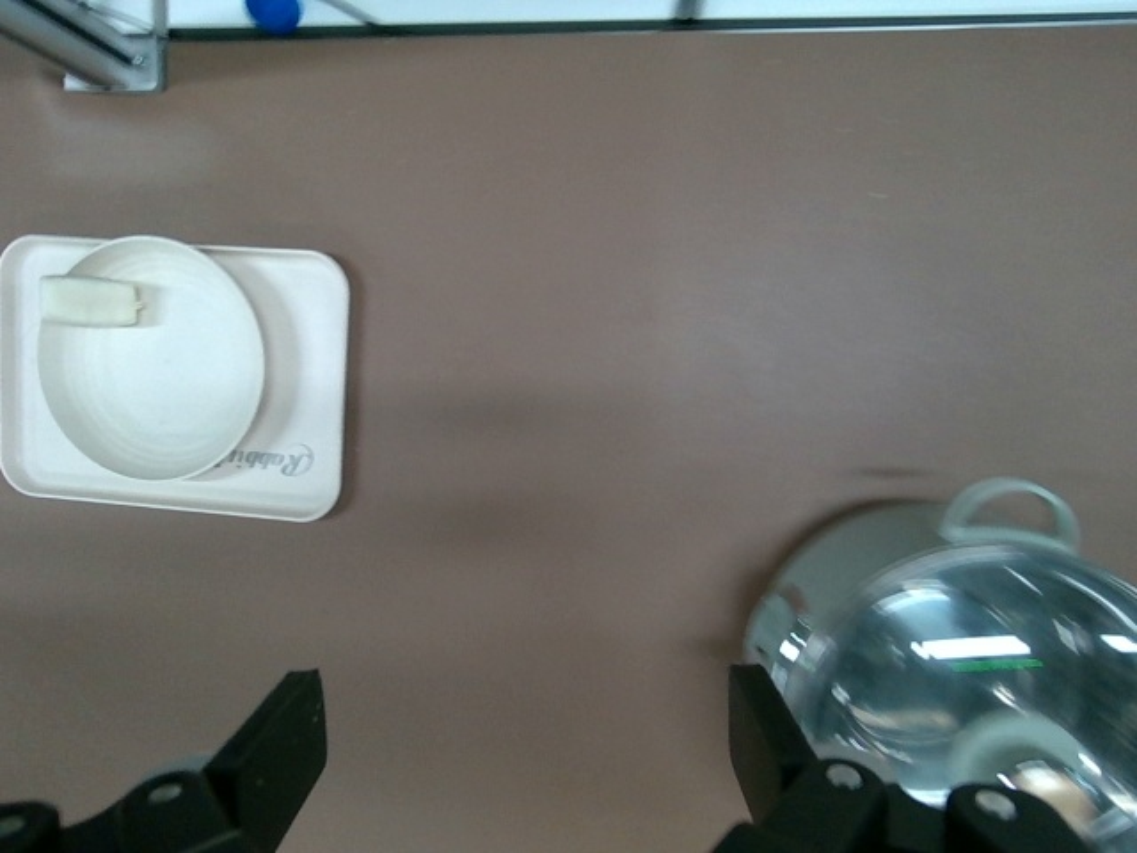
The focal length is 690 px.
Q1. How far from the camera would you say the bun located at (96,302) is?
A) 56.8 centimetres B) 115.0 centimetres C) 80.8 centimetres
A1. A)

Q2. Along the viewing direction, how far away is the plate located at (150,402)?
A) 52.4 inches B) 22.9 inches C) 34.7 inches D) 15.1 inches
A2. B)

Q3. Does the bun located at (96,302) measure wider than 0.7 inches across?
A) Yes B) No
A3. A)

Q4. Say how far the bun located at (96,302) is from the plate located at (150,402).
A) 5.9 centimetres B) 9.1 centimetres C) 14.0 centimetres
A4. B)

